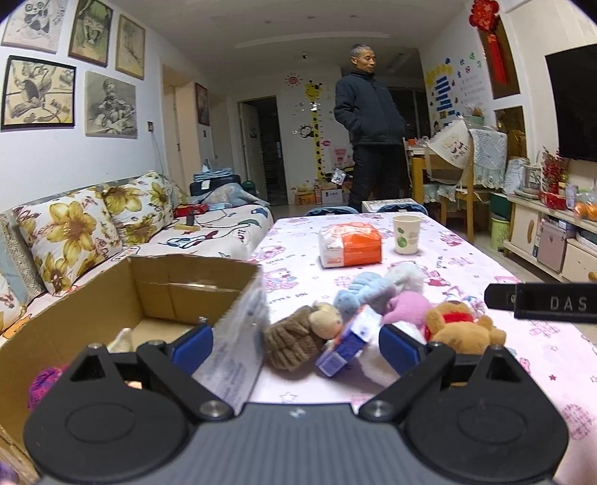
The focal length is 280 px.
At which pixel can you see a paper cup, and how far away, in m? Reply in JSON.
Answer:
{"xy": [406, 234], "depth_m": 0.541}

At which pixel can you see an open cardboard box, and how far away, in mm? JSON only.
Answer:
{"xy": [112, 299], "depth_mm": 292}

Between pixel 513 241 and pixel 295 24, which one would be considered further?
pixel 295 24

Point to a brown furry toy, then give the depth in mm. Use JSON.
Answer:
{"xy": [295, 341], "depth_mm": 260}

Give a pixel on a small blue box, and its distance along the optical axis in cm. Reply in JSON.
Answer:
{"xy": [345, 345], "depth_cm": 23.6}

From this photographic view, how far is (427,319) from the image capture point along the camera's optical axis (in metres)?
0.233

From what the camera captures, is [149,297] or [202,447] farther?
[149,297]

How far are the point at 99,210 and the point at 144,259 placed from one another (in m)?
0.929

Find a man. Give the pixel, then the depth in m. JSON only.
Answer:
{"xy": [368, 134], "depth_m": 1.619}

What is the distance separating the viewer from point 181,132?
2.598 metres

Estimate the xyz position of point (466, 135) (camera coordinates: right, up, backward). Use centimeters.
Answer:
(111.6, 83.5, -145.0)

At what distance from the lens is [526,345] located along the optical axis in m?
0.233

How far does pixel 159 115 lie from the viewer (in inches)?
72.33

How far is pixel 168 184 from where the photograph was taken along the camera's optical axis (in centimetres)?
177.3

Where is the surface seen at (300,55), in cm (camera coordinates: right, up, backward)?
(4.9, 267.7, -289.9)

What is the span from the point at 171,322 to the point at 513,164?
83.25 inches

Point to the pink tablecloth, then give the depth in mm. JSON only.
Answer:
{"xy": [466, 257], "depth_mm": 500}

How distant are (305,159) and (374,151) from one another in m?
2.405

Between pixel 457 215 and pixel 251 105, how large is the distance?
365.4cm

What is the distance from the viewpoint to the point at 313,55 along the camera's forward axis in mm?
2913

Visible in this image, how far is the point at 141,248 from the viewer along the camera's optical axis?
1.125m

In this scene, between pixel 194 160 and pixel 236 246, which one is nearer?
pixel 236 246

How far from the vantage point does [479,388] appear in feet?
0.203
